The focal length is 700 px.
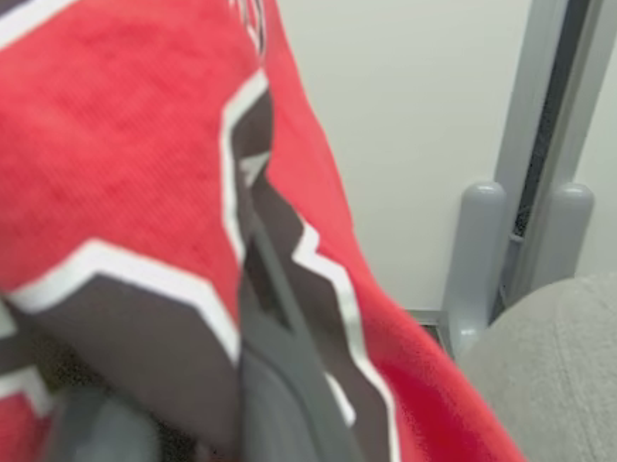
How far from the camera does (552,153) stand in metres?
0.67

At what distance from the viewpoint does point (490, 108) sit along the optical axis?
64.1cm

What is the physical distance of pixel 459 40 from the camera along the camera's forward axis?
1.980 feet

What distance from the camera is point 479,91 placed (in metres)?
0.63

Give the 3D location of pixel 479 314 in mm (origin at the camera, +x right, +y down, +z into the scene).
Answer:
(172, 86, 753)

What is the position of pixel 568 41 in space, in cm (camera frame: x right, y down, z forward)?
(21.9, -16.3, 61.5)

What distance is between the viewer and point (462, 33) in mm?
601

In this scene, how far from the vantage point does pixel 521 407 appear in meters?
0.36

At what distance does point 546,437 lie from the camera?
33.5cm

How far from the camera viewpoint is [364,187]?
2.239ft

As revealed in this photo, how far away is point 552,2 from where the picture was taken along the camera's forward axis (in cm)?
58.9
